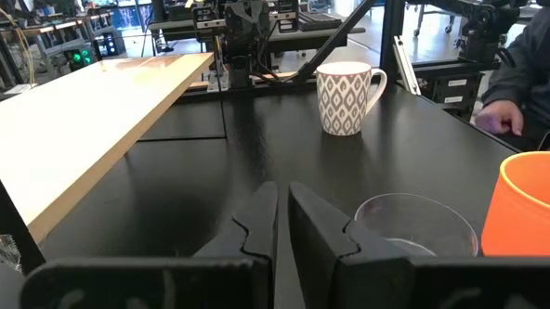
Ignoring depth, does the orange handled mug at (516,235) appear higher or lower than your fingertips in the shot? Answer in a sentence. The orange handled mug at (516,235) is lower in the shot.
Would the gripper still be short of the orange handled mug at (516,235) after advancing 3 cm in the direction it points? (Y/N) Y
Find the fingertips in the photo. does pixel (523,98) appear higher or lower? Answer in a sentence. In the photo, pixel (523,98) appears higher than the fingertips.
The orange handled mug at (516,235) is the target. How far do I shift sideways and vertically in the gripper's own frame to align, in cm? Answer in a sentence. The in-plane displacement from the gripper axis to the orange handled mug at (516,235) amounts to 17.6 cm to the right and 7.8 cm down.
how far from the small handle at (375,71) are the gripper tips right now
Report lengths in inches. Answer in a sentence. The separation between the fingertips and the small handle at (375,71) measures 17.0 in.
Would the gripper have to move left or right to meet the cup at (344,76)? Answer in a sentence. The side of the gripper that the cup at (344,76) is on is the right.
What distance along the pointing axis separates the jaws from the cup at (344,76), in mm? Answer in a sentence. The axial distance from the jaws to the cup at (344,76) is 354 mm.
